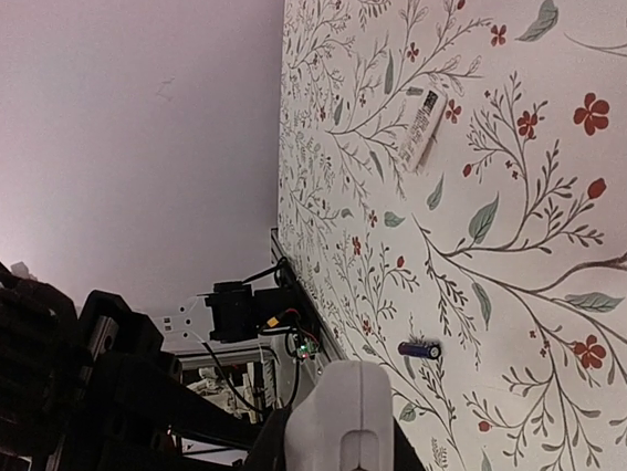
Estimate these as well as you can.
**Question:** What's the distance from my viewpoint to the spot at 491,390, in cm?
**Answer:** In this image, the depth of the spot at 491,390 is roughly 18.2cm.

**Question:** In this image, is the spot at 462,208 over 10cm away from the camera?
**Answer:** yes

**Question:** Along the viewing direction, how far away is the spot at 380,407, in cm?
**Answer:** The spot at 380,407 sits 6.4cm from the camera.

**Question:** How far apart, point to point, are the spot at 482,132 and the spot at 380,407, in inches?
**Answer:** The segment joining the spot at 482,132 and the spot at 380,407 has a length of 6.3in.

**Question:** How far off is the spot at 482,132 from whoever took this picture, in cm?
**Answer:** In camera coordinates, the spot at 482,132 has a depth of 17.8cm.

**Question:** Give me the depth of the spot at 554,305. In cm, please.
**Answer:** Looking through the camera, the spot at 554,305 is about 14.1cm away.

